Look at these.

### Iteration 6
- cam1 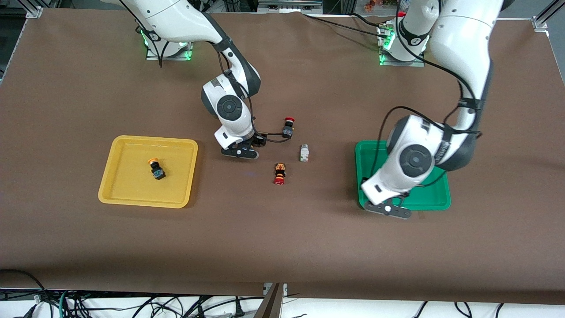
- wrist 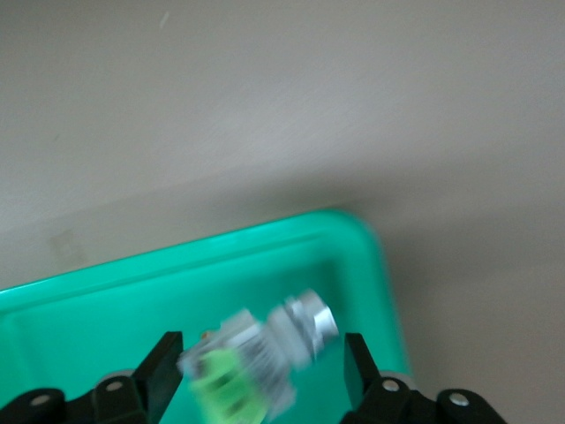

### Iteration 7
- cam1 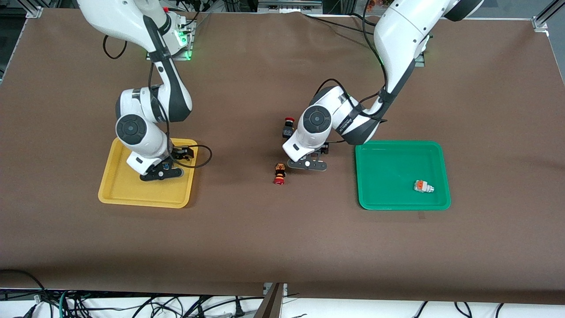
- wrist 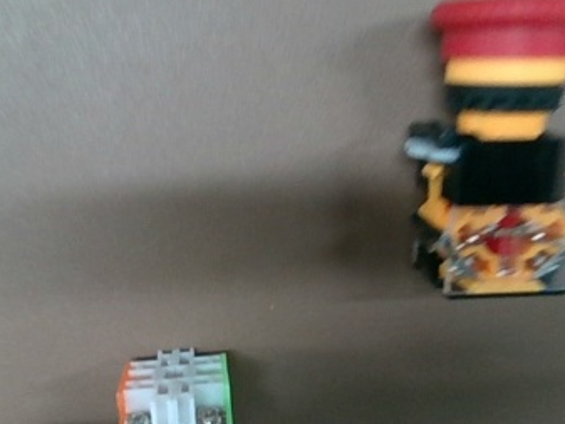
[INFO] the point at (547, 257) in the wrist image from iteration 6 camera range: 248 mm
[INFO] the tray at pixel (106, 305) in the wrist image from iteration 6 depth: 275 mm
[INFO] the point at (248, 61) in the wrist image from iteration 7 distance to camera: 176 mm
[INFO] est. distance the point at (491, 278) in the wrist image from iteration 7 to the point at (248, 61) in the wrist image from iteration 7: 85 mm
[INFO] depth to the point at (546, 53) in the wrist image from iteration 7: 158 mm
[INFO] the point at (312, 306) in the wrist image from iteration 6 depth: 178 mm
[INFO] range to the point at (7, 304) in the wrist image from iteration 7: 178 mm
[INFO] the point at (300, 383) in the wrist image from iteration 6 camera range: 277 mm
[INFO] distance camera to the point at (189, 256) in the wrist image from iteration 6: 250 mm
